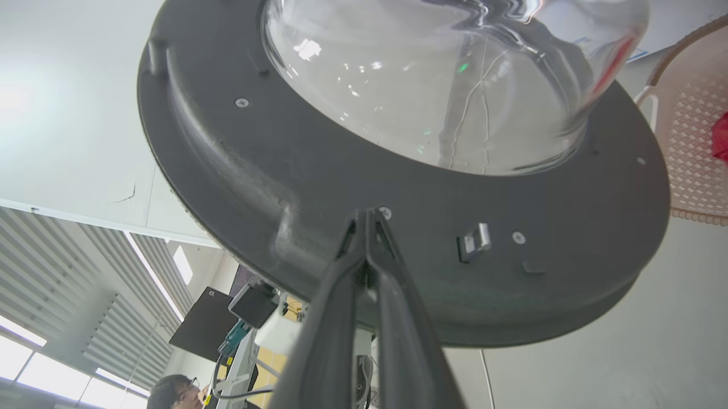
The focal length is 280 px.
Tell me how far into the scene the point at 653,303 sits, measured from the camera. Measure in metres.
0.438 m
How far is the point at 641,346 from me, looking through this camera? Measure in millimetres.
442 mm
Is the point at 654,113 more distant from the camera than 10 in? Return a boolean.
true
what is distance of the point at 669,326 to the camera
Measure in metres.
0.410 m
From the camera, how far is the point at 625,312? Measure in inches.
18.7 in
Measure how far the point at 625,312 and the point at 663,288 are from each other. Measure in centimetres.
7.6 cm
